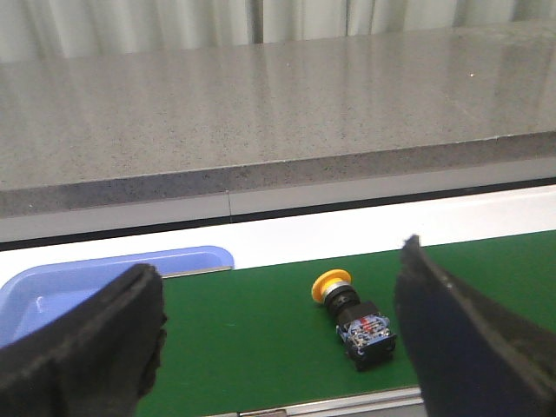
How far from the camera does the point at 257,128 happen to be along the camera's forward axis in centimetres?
68.7

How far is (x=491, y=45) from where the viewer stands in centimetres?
97.5

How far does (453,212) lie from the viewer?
0.613m

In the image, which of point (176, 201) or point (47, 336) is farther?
point (176, 201)

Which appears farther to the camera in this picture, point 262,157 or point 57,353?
point 262,157

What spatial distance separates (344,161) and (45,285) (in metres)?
0.407

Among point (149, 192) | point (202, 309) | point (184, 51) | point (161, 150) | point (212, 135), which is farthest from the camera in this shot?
point (184, 51)

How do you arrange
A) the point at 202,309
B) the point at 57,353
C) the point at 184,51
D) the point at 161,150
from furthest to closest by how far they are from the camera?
1. the point at 184,51
2. the point at 161,150
3. the point at 202,309
4. the point at 57,353

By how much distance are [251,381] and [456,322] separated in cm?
28.3

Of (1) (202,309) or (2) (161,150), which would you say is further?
(2) (161,150)

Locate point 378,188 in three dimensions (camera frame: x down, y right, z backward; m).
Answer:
(-0.002, 0.148, -0.633)

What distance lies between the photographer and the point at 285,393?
0.322 meters

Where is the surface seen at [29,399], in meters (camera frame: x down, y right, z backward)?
(0.031, -0.036, -0.062)

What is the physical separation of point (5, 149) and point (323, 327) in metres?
0.564

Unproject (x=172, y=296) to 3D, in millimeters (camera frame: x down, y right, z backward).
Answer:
(103, -102, -411)

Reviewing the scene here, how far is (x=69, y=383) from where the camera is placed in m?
0.071

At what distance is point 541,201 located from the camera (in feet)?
2.035

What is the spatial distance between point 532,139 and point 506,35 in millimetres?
554

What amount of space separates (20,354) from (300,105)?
0.716 meters

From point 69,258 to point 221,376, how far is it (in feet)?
1.116

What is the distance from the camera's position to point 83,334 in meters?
0.075

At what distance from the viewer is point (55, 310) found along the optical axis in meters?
0.495

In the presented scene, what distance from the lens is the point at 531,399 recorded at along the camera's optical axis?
0.062 meters
